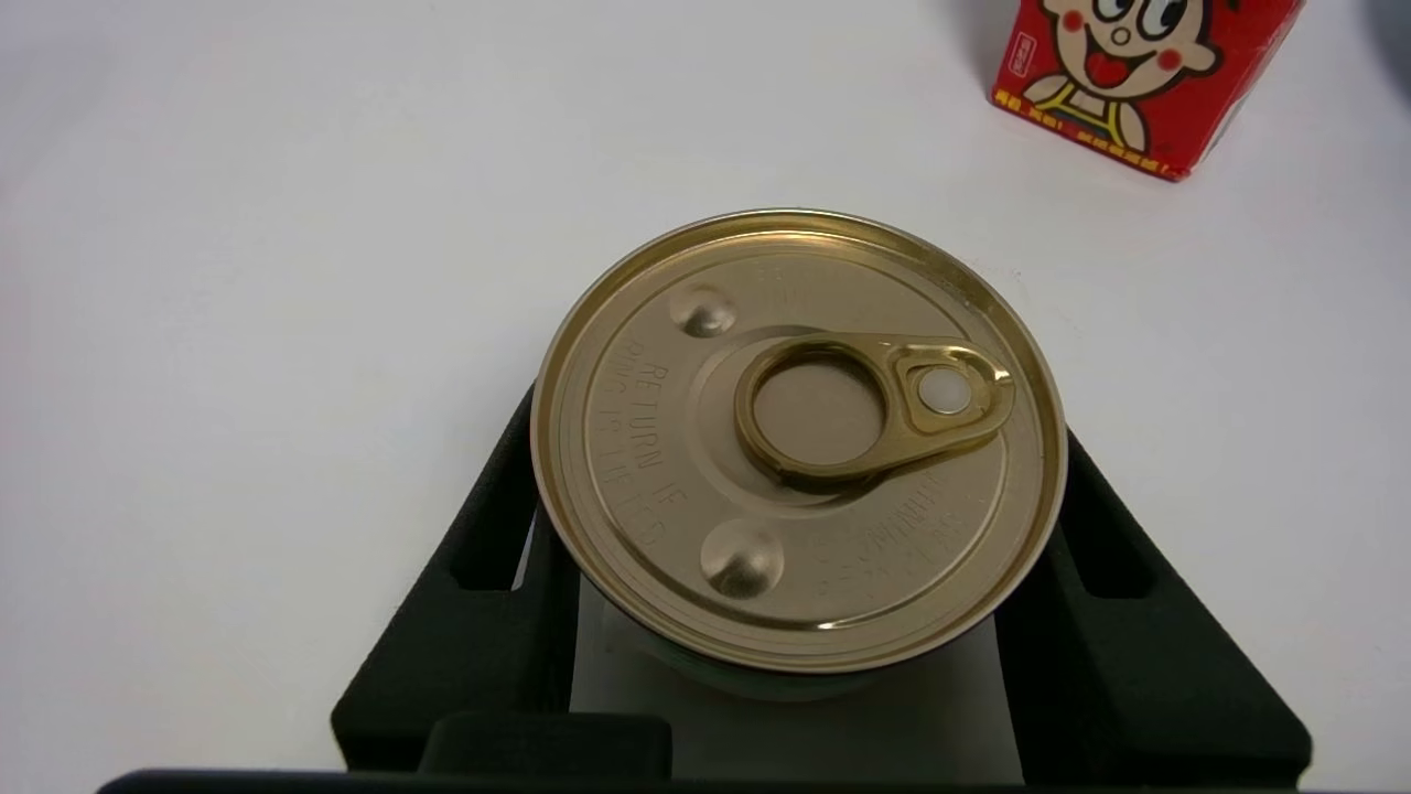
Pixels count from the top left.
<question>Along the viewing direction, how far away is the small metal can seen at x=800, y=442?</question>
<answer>3.4 inches</answer>
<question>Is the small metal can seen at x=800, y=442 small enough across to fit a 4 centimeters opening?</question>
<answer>No</answer>
